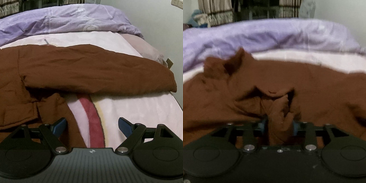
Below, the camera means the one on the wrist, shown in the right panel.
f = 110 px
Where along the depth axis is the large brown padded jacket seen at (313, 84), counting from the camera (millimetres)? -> Maybe 214 millimetres.
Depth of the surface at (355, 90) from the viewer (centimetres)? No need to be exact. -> About 19 centimetres.
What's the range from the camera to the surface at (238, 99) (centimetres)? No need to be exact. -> Close to 18 centimetres.
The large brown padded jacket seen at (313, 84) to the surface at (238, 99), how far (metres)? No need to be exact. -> Estimated: 0.15 metres.
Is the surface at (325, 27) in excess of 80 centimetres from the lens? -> No
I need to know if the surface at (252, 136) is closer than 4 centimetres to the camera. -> No
